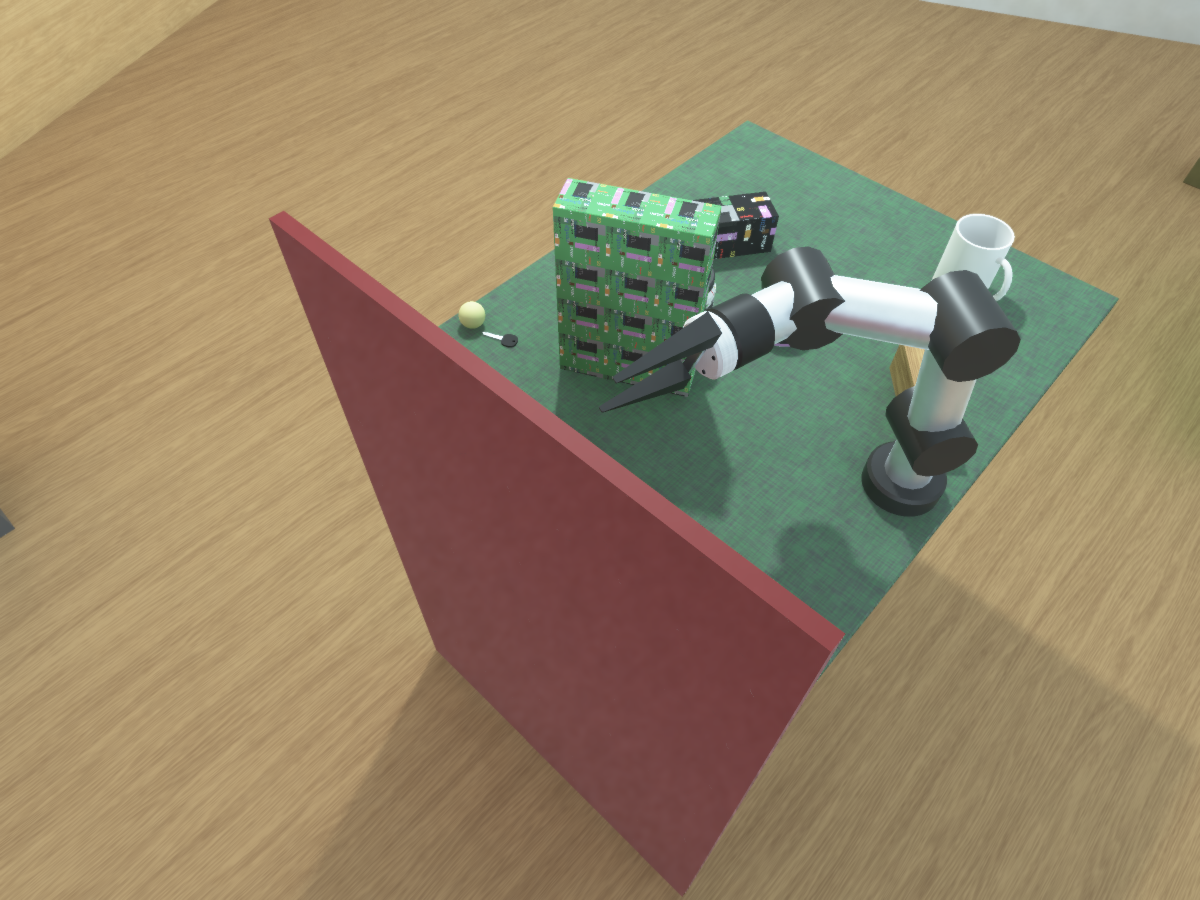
depth from camera for the mug near 977,256
Reply in plain English.
Looks like 46.3 inches.

How far away does the box near 627,273 sit from the point where this was shot? Reply in plain English.
Roughly 38.9 inches from the viewpoint.

How far is the key near 504,339 from where the picture was taken? Reply in plain English.
The camera is 47.1 inches from the key near 504,339.

